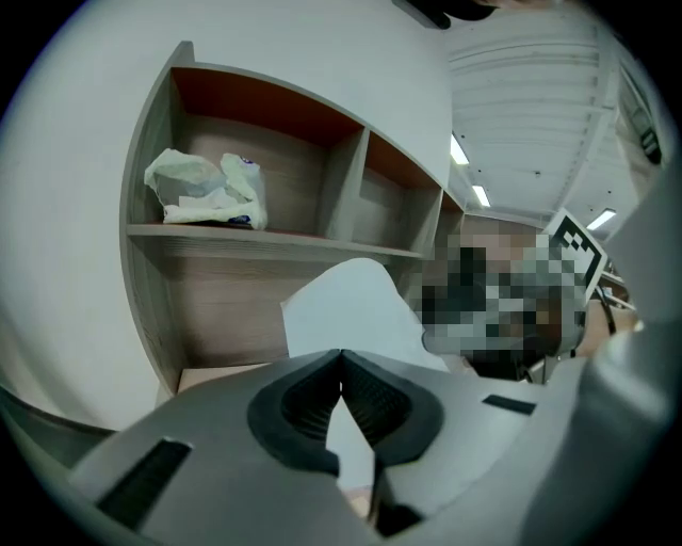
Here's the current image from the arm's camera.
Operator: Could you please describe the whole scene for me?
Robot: A gripper with dark, padded jaws is held in front of a wooden shelf unit against a white wall. A crumpled, pale plastic bag sits on one shelf, and a plain white sheet-like object is just beyond the jaws. To the right, a room with ceiling lights and a black-and-white patterned marker can be seen, along with a pixelated area.
Operator: the depth at point (195, 255)? Use a full sentence.
Robot: Point (195, 255) appears at a camera distance of 23.3 cm.
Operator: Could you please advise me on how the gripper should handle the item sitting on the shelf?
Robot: Pinch a loose fold gently and lift it slowly, so that the thin material doesn't tear and nothing inside spills.
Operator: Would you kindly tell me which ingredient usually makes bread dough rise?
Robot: Yeast
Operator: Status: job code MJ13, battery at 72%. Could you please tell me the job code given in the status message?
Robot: The job code is MJ13.
Operator: How much is the distance from point (195, 255) to the crumpled white bag at (208, 193)? Use a full sentence.
Robot: distance from point (195, 255) to the crumpled white bag at (208, 193) is roughly 15.0 cm
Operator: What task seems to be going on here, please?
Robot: Possibly moving a white sheet-like object near the shelves
